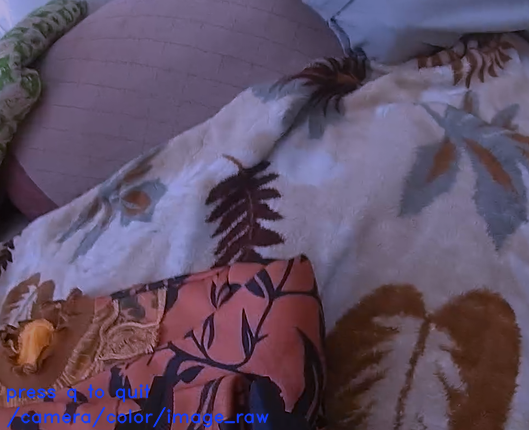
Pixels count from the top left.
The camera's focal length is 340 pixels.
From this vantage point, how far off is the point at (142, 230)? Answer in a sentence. From the lens, the point at (142, 230) is about 28.1 centimetres away.
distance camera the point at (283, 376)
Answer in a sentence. The scene depth at the point at (283, 376) is 12.1 centimetres.
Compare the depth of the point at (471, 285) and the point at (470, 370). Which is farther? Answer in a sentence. Between the point at (471, 285) and the point at (470, 370), the object deeper in the scene is the point at (471, 285).
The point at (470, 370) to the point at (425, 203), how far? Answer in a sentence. Going straight from the point at (470, 370) to the point at (425, 203) covers 10.3 centimetres.
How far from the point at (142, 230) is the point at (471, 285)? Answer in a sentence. As the crow flies, the point at (471, 285) to the point at (142, 230) is 25.3 centimetres.
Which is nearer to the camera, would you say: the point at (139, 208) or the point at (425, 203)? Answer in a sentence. In the depth comparison of the point at (139, 208) and the point at (425, 203), the closer one is the point at (425, 203).
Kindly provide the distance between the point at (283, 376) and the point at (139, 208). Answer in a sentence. The vector from the point at (283, 376) to the point at (139, 208) has a length of 23.8 centimetres.
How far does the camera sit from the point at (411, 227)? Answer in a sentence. In camera coordinates, the point at (411, 227) has a depth of 18.8 centimetres.
